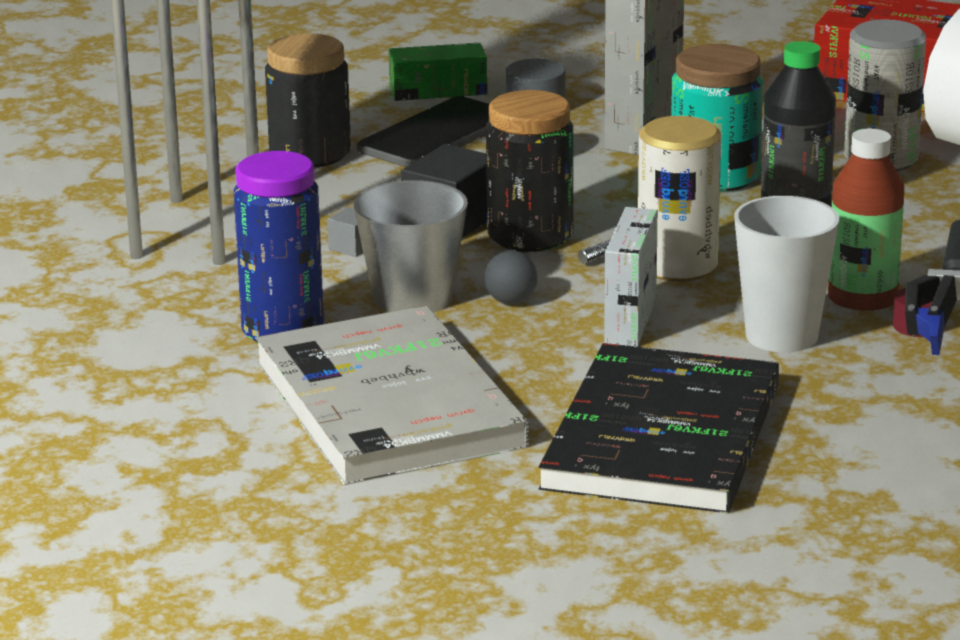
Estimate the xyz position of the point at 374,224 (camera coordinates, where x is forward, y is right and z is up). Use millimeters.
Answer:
(2154, -83, 75)

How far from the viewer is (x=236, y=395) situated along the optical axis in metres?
2.075

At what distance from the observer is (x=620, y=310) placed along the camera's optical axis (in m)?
2.127

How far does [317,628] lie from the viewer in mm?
1783

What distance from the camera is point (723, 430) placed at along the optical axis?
6.484 ft

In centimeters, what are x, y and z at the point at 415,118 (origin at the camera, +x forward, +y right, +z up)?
(254.5, -6.0, 18.6)

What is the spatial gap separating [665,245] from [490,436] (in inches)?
12.52

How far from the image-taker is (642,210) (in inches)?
85.65

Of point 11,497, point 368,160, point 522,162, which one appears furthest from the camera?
point 368,160

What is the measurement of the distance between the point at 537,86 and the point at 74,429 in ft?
2.261

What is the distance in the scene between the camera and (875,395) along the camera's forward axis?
6.762 feet

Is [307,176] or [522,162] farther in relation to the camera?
[522,162]

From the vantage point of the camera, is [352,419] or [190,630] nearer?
[190,630]

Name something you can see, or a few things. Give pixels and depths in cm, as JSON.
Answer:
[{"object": "phone", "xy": [429, 131], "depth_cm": 251.6}, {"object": "bottle", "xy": [799, 128], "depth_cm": 231.2}]

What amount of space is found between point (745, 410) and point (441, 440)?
8.84 inches

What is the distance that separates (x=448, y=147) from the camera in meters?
2.361

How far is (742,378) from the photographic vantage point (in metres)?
2.048

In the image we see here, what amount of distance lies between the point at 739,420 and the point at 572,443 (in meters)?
0.126
